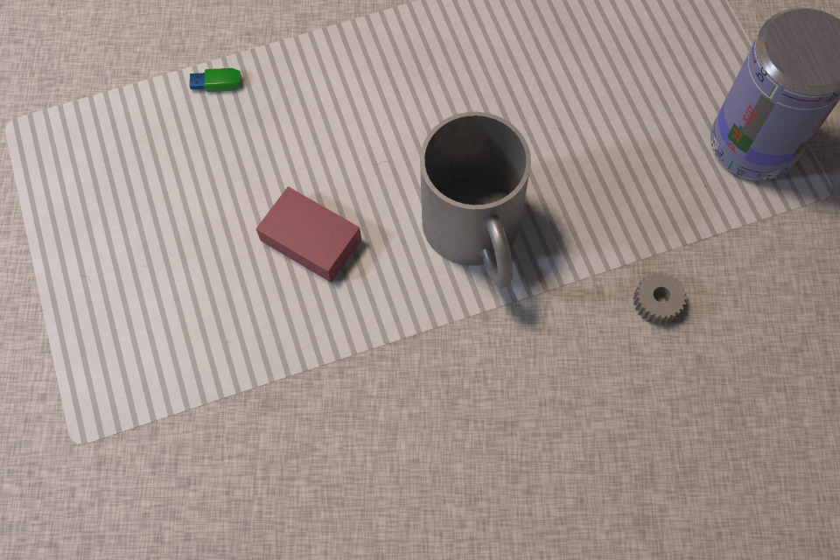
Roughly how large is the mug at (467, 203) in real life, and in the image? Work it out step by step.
Real size ≈ 11.0 cm
Opposite edges: (458, 263), (483, 112)
Size in pixels = √((483 - 458)² + (263 - 112)²) = 153 px
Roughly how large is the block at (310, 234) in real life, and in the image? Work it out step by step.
Real size ≈ 6.6 cm
Opposite edges: (269, 210), (348, 257)
Size in pixels = √((348 - 269)² + (257 - 210)²) = 92 px
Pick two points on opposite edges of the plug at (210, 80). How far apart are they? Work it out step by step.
Real size ≈ 4.0 cm
Opposite edges: (190, 80), (241, 80)
Size in pixels = 241 - 190 = 51 px
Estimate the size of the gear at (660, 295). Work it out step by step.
Real size ≈ 3.7 cm
Opposite edges: (646, 321), (672, 275)
Size in pixels = √((672 - 646)² + (321 - 275)²) = 53 px
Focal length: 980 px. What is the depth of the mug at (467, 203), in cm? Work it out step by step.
Depth = focal length · real size / size in pixels = 980 · 11.0 / 153 = 70.5 cm
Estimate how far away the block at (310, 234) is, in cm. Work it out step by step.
Depth = focal length · real size / size in pixels = 980 · 6.6 / 92 = 70.3 cm
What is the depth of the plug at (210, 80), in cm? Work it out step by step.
Depth = focal length · real size / size in pixels = 980 · 4.0 / 51 = 76.9 cm
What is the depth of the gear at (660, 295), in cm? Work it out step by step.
Depth = focal length · real size / size in pixels = 980 · 3.7 / 53 = 68.4 cm
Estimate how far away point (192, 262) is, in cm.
70.3
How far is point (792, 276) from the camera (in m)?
0.69
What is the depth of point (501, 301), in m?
0.69
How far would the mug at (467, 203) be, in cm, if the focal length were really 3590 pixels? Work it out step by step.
Depth = focal length · real size / size in pixels = 3590 · 11.0 / 153 = 258.1 cm
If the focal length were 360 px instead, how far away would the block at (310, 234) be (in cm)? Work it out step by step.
Depth = focal length · real size / size in pixels = 360 · 6.6 / 92 = 25.8 cm
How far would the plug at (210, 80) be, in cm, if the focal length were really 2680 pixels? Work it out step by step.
Depth = focal length · real size / size in pixels = 2680 · 4.0 / 51 = 210.2 cm
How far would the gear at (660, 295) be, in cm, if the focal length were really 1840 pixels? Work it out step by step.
Depth = focal length · real size / size in pixels = 1840 · 3.7 / 53 = 128.5 cm
